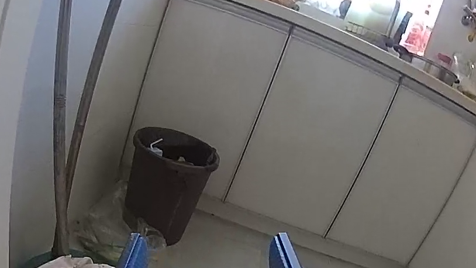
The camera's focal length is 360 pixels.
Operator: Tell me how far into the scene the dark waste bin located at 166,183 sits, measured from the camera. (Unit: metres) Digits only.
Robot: 0.98
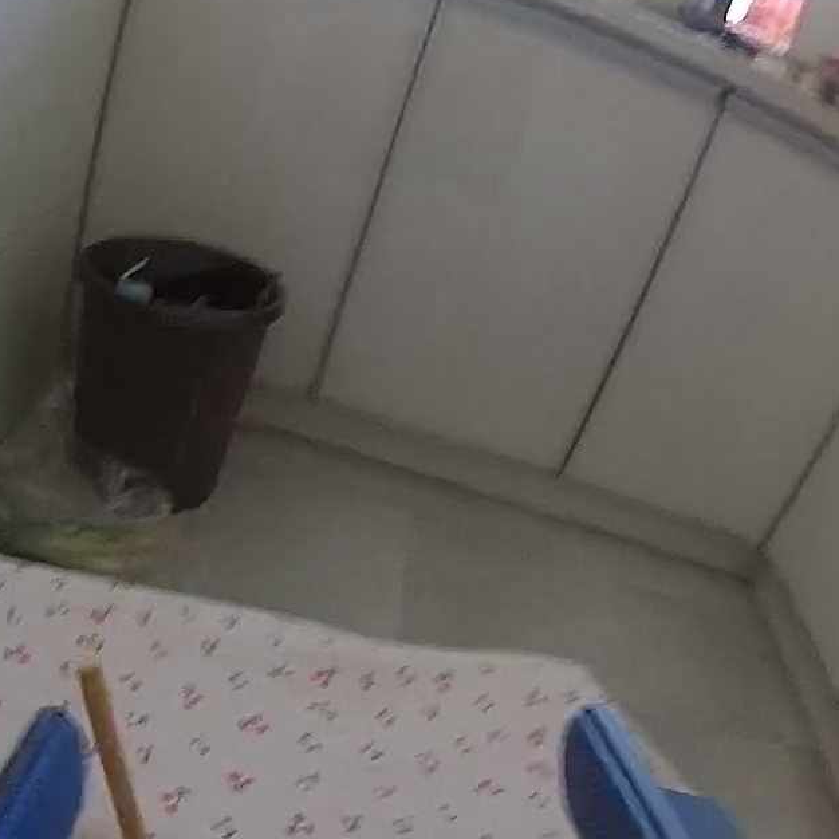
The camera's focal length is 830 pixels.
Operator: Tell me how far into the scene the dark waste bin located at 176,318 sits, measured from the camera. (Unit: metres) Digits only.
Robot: 0.88
